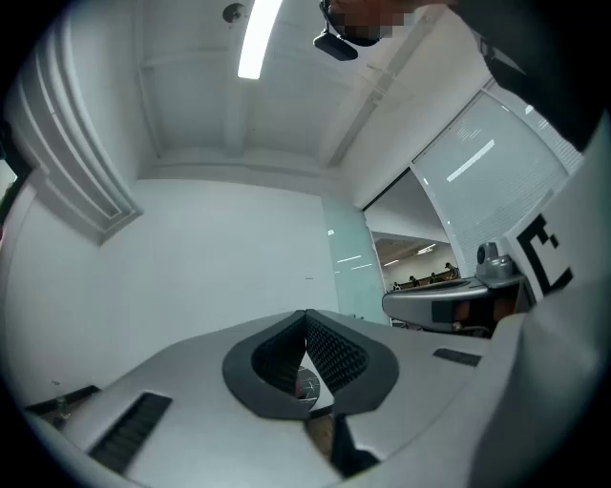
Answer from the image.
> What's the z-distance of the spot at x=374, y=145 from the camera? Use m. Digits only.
1.783
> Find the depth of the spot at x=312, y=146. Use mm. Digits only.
2264
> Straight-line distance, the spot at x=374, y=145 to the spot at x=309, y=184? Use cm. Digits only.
116.6
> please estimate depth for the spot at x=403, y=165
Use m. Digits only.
1.359
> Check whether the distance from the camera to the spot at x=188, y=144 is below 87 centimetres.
no
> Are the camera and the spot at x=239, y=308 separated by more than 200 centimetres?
no
